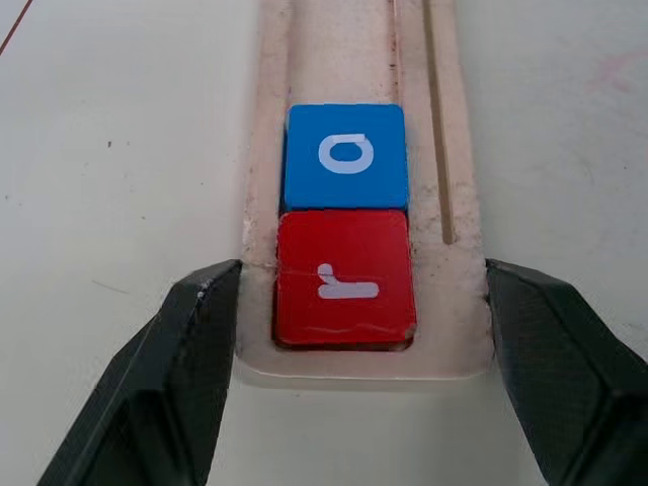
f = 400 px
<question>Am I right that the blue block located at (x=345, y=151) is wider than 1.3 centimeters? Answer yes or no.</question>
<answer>Yes.</answer>
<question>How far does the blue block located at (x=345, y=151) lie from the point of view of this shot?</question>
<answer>About 9.9 centimeters.</answer>
